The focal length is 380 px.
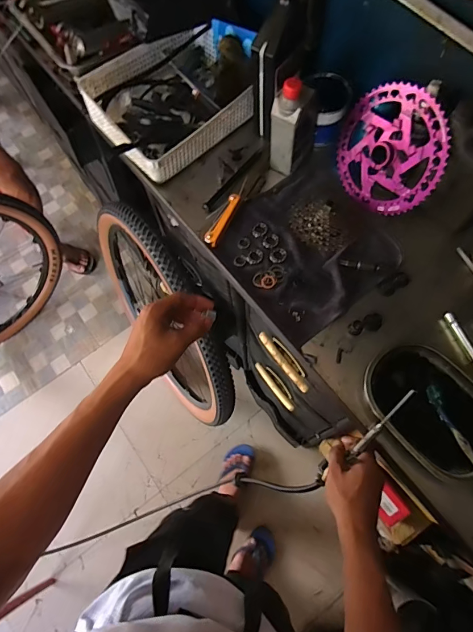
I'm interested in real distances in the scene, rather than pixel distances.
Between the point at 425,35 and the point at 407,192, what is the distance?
0.225 meters

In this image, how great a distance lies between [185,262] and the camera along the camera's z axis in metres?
0.971

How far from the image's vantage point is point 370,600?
0.413 metres

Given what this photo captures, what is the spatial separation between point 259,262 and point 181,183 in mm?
247

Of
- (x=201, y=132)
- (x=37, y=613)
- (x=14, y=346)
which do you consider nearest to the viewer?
(x=201, y=132)

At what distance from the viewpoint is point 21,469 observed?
0.377m

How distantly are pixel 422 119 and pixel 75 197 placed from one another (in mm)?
1638

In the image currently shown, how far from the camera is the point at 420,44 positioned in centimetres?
58.0

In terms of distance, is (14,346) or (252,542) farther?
(14,346)

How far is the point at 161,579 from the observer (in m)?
0.479

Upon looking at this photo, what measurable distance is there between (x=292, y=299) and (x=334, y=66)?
46.0 centimetres

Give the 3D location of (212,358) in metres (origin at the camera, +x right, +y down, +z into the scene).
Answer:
(-0.056, 0.099, 0.877)

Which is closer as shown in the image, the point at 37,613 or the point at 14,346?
the point at 37,613

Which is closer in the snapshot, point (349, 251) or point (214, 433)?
point (349, 251)

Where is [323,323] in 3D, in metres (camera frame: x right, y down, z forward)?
(0.144, 0.012, 0.631)

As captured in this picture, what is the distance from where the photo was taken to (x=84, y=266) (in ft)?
5.341

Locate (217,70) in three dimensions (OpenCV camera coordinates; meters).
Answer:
(-0.037, -0.472, 0.728)

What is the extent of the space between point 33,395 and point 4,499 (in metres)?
1.240

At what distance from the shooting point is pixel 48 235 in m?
1.350

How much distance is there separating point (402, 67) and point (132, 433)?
4.284 ft

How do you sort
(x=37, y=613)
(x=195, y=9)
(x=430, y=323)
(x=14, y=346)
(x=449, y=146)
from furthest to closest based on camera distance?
(x=14, y=346) > (x=37, y=613) > (x=195, y=9) > (x=430, y=323) > (x=449, y=146)

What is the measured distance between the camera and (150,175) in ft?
2.415

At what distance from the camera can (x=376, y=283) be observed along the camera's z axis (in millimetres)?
653
